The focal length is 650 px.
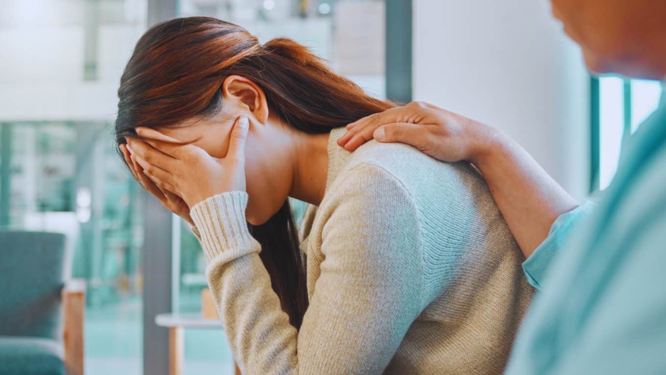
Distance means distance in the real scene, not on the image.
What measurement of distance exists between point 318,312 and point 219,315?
0.20 m

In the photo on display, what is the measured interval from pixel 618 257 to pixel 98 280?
3.37 meters

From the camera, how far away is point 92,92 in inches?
132

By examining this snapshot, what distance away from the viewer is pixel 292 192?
1166 mm

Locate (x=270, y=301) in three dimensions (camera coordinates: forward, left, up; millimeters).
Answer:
(891, 87, -156)

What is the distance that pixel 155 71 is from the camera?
1.00m

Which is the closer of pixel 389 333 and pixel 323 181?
pixel 389 333

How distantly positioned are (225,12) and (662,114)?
10.7ft

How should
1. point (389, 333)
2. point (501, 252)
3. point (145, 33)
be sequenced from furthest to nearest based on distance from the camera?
point (145, 33), point (501, 252), point (389, 333)

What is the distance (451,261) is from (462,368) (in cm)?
15

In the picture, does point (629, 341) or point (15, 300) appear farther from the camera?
point (15, 300)

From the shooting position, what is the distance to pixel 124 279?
325 centimetres

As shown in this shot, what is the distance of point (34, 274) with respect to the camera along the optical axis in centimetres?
269

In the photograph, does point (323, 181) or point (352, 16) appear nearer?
point (323, 181)

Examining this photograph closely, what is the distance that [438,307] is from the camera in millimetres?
865

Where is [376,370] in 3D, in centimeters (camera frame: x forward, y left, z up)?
(78, -5, -22)

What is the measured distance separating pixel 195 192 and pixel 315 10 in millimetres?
2453

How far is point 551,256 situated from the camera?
2.75 feet

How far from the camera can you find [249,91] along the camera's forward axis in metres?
1.08

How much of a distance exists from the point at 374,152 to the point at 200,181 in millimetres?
296

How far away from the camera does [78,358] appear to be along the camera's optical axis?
88.3 inches

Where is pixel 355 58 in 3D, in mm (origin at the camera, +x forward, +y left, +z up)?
(3203, -110, 639)

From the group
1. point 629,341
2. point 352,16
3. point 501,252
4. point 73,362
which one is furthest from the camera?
point 352,16
